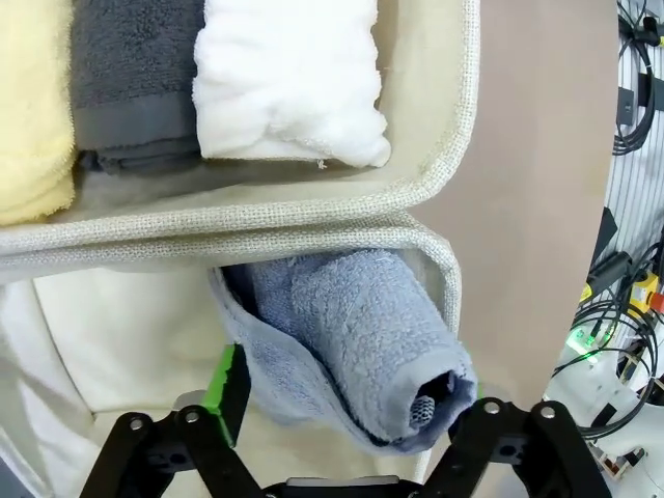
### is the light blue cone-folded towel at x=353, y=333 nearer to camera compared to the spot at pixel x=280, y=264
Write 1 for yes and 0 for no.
1

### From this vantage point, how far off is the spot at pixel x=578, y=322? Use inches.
Approx. 22.6 in.

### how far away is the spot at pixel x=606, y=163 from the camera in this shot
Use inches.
Approx. 12.0 in.

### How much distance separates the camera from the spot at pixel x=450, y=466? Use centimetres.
Approx. 7.6 cm.

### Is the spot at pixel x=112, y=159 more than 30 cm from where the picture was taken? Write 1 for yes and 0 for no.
0

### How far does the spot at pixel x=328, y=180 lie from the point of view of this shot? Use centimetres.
Approx. 15.6 cm.

